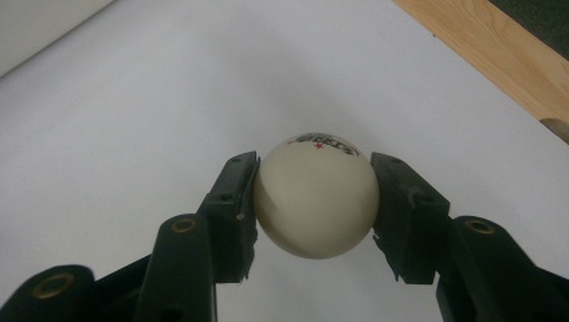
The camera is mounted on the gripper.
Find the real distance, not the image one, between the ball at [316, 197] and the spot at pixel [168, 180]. Around 18.0 cm.
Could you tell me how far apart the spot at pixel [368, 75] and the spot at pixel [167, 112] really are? Around 17.4 cm.
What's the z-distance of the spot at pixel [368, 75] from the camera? Around 25.4 cm.
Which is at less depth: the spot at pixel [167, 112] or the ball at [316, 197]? The ball at [316, 197].
